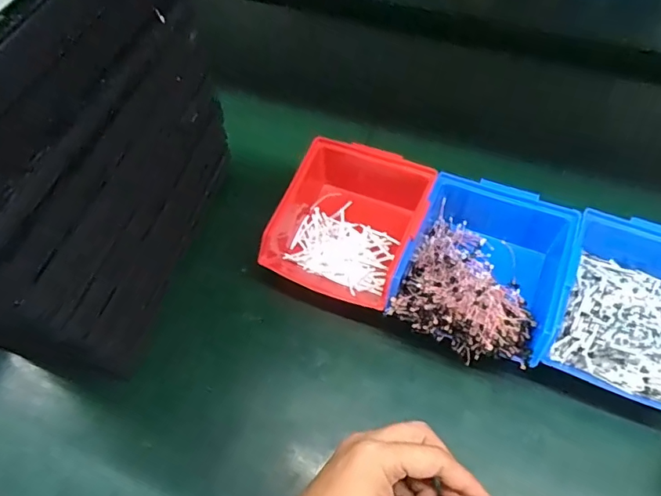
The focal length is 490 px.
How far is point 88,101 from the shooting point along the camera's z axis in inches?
10.19

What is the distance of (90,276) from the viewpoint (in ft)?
1.023

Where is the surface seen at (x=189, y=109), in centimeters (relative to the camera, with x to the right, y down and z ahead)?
(-11.1, -10.8, 38.1)

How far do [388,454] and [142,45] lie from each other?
0.945ft

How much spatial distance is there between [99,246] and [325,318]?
0.626 feet

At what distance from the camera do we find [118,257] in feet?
1.118

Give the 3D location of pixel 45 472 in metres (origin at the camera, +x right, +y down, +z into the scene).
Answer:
(-0.215, 0.170, 0.356)

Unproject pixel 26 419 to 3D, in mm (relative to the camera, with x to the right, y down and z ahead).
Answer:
(-252, 142, 391)

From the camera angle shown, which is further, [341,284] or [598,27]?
[598,27]

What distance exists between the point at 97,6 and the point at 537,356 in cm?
35.5

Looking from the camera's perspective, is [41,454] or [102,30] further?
[41,454]

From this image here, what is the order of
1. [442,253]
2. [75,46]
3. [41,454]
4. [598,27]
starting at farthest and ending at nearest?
1. [598,27]
2. [442,253]
3. [41,454]
4. [75,46]

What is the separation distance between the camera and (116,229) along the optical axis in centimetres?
32.8

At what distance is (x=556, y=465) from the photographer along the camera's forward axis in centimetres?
36.7

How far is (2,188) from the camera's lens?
0.225 m

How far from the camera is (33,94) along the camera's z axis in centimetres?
22.6

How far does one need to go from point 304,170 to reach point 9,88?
10.07 inches

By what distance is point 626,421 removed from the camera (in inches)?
15.20

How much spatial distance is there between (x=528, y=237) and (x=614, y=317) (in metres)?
0.095

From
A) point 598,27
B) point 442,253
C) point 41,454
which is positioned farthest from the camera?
point 598,27

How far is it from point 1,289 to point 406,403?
288 mm

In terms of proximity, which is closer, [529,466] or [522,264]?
[529,466]

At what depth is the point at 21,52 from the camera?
0.216 m
